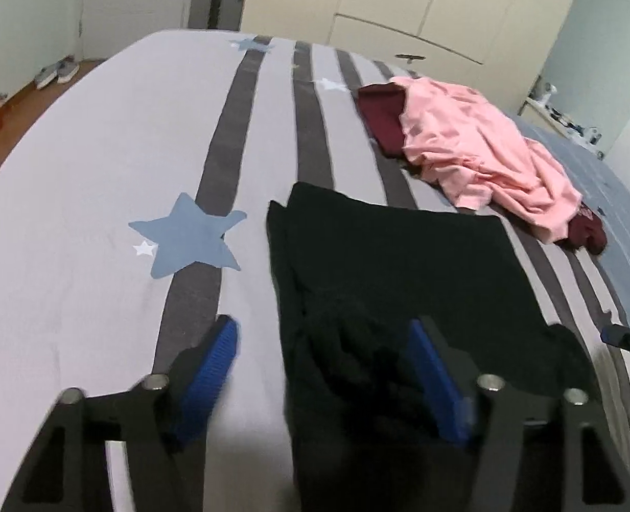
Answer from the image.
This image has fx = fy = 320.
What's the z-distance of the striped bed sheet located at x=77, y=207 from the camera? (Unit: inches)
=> Around 9.1 inches.
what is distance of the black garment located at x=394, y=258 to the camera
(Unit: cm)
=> About 26.2 centimeters from the camera.
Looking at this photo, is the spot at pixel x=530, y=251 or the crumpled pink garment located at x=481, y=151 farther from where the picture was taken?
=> The crumpled pink garment located at x=481, y=151, by depth.
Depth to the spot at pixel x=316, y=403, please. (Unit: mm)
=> The camera is 162 millimeters from the spot at pixel x=316, y=403.
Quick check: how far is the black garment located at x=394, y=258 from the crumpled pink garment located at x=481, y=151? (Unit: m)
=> roughly 0.278 meters
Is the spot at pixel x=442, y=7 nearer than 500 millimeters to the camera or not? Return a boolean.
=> false
